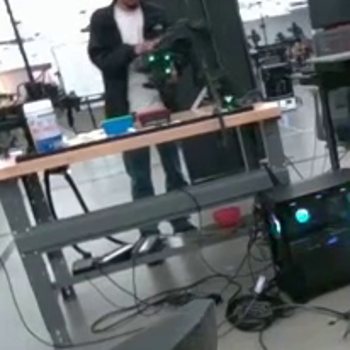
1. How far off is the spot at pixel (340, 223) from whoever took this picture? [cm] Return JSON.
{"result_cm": 216.6}
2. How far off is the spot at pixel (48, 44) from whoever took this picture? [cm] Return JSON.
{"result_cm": 419.1}
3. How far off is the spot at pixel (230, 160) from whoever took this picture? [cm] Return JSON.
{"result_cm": 265.7}
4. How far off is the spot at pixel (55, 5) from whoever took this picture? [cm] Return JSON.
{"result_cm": 413.8}
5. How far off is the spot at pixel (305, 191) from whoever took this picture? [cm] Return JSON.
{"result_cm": 219.6}
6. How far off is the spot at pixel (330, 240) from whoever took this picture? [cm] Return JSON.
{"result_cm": 218.4}
